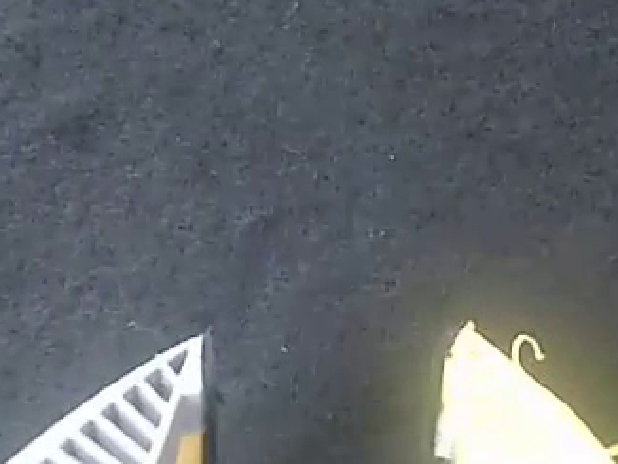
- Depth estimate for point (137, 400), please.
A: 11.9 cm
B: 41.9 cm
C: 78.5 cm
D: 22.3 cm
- A
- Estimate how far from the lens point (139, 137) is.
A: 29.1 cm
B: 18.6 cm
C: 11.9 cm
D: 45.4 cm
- B
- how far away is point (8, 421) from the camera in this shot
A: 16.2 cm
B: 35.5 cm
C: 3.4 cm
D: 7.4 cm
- A
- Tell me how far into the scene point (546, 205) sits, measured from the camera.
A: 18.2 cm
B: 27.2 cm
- A
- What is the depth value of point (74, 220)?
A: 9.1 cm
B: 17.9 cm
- B
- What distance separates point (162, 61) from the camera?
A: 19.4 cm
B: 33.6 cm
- A
